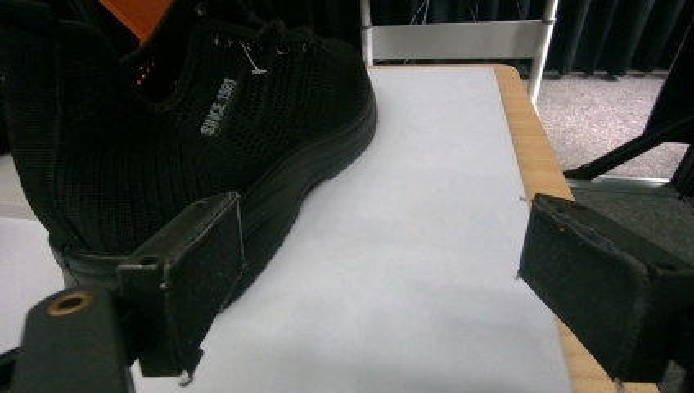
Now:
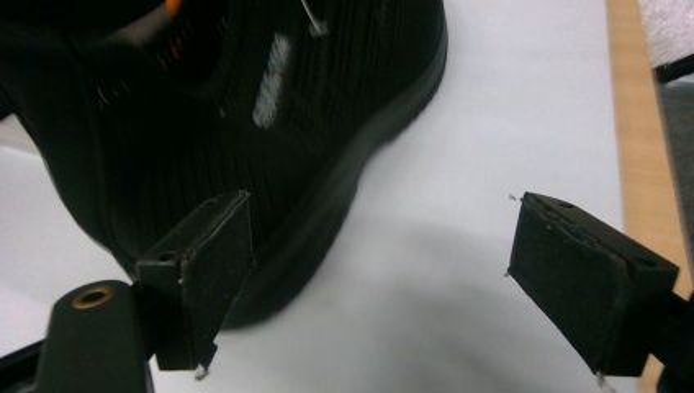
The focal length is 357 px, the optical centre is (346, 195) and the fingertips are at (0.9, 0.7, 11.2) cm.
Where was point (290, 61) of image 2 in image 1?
[236, 93]
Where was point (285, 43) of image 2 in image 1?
[232, 84]
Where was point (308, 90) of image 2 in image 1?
[250, 113]
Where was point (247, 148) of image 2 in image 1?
[194, 153]
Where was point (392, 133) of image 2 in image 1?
[329, 171]
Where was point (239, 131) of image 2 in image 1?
[188, 140]
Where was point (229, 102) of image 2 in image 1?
[182, 119]
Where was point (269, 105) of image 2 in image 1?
[216, 124]
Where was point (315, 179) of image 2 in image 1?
[254, 183]
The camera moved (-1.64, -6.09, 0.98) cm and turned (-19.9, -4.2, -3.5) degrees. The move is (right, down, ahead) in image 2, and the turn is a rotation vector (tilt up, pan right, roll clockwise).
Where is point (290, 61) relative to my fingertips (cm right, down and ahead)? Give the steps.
Match in image 1: (236, 93)
Lens distortion: small
With the camera's turn undone = (236, 93) rotated by (19.9, 4.2, 3.5) degrees = (258, -66)
Shift in y = -66 - 61 = -127 px
Pixels from centre = -66 - 195 = -261 px
Depth = (focal length * move down - pixels from centre * move ahead) / shift = (357 * (-6.09) - (-261) * 0.98) / (-127) = (-2174.13 - (-255.78)) / (-127) = -1918.35 / (-127) = 15.1 cm
Right of the camera = (x - centre x) * depth / focal length = (290 - 346) * 15.1 / 357 = -2.4 cm
Down from the camera = (y - centre y) * depth / focal length = (61 - 195) * 15.1 / 357 = -5.7 cm
Offset = (right, down, depth) - fingertips = (-2.4, -5.7, 15.1) - (0.9, 0.7, 11.2) = (-3.3, -6.4, 3.9) cm
Between the fingers? no
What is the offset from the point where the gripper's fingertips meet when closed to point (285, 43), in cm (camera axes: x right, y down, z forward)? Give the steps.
Match in image 1: (232, 84)
Lens distortion: small
With the camera's turn undone = (232, 84) rotated by (19.9, 4.2, 3.5) degrees = (253, -79)
Shift in y = -79 - 43 = -122 px
Pixels from centre = -79 - 195 = -274 px
Depth = (focal length * move down - pixels from centre * move ahead) / shift = (357 * (-6.09) - (-274) * 0.98) / (-122) = (-2174.13 - (-268.52)) / (-122) = -1905.61 / (-122) = 15.6 cm
Right of the camera = (x - centre x) * depth / focal length = (285 - 346) * 15.6 / 357 = -2.7 cm
Down from the camera = (y - centre y) * depth / focal length = (43 - 195) * 15.6 / 357 = -6.6 cm
Offset = (right, down, depth) - fingertips = (-2.7, -6.6, 15.6) - (0.9, 0.7, 11.2) = (-3.6, -7.3, 4.4) cm
Between the fingers? no
